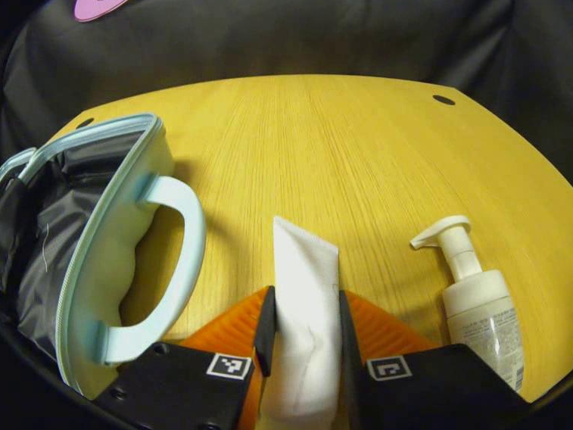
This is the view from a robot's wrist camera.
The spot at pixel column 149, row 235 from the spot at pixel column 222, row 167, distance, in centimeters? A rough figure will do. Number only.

11

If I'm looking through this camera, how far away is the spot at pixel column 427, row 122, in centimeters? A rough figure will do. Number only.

31

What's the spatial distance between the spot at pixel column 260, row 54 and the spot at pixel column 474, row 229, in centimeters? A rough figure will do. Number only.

58

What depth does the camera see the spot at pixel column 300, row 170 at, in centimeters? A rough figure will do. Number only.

23

